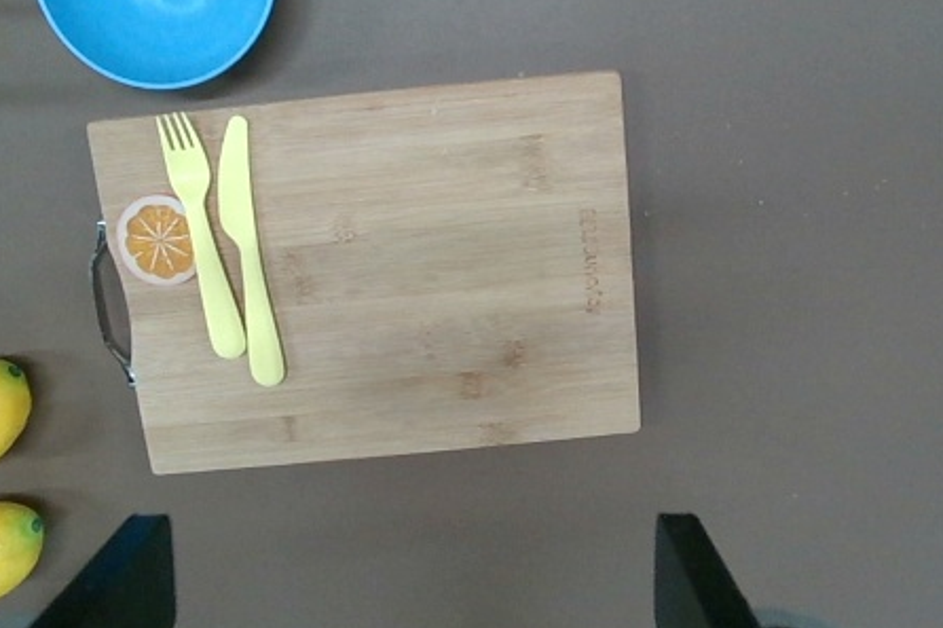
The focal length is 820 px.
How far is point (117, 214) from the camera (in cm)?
51.1
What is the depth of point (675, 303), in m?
0.542
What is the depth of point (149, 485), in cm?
56.2
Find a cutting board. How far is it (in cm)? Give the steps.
Location: (445, 225)
Edge pixels: (125, 297), (630, 251)
Span in pixels = sqrt((630 - 125)^2 + (297 - 251)^2) = 507 px
Real span: about 32.4 cm
Depth = focal length * real span / span in pixels = 820 * 32.4 / 507 = 52.4 cm
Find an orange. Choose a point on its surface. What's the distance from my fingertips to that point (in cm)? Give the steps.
Where the fingertips would meet: pixel (416, 532), depth: about 16.4 cm
Orange: pixel (153, 225), depth: about 51.0 cm
Ahead = object depth - fingertip depth = 51.0 - 16.4 = 34.6 cm
Right of the fingertips: about -18.6 cm
Down from the fingertips: about -6.1 cm
Straight-line distance = sqrt(ahead^2 + right^2 + down^2) = sqrt(34.6^2 + (-18.6)^2 + (-6.1)^2) = 39.8 cm
